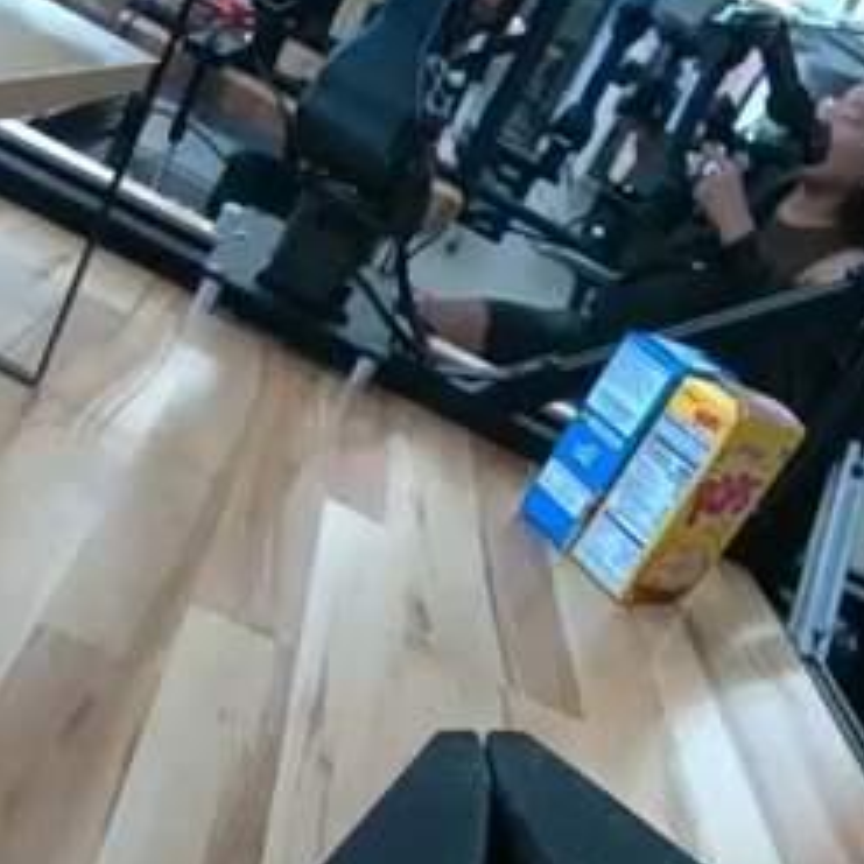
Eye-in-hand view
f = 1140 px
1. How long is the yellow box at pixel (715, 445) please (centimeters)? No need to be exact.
around 13 centimeters
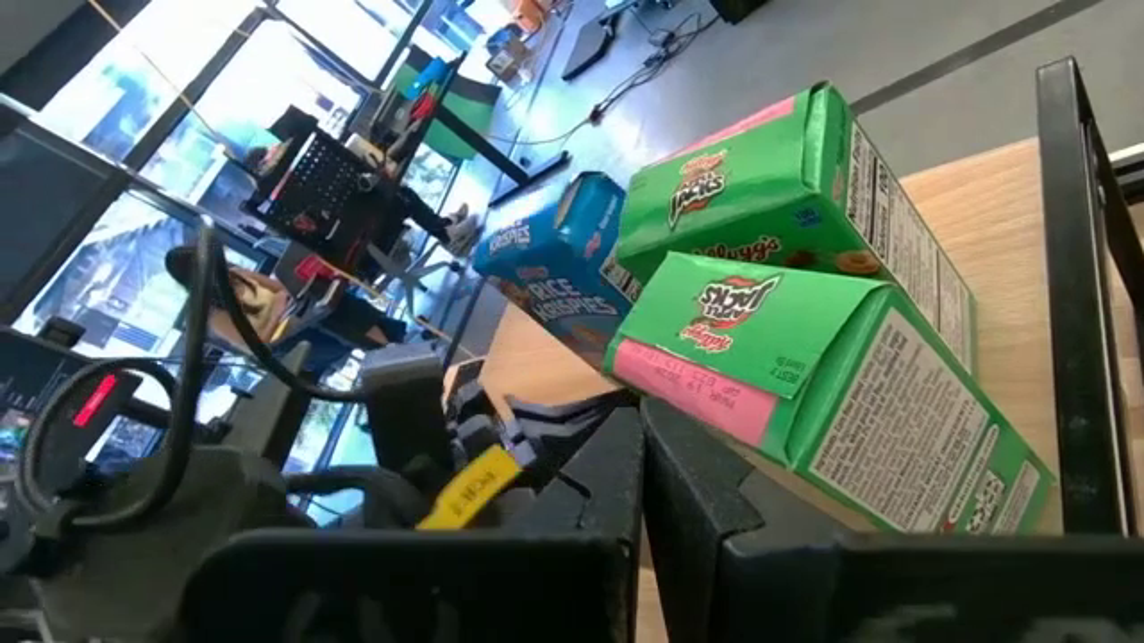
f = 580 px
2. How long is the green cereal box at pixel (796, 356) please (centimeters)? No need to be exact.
around 13 centimeters
